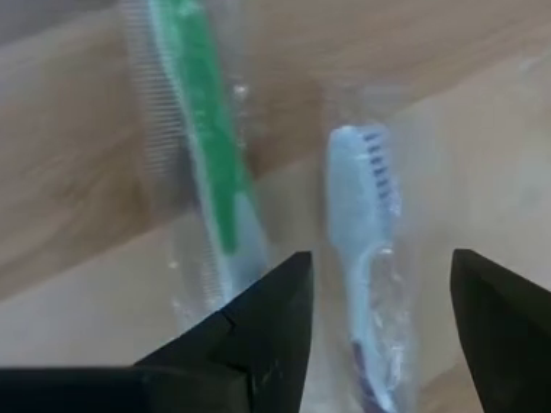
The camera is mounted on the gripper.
Q1. To slide the green toothbrush at x=205, y=125 away from the white toothbrush at x=357, y=231, which way should I push it, right or left, from the camera's view?
A1. left

Q2. A mislabeled point sits on the white toothbrush at x=357, y=231 although it was supposed to mark the green toothbrush at x=205, y=125. Is the mistake an offset to the right or left?
A2. right

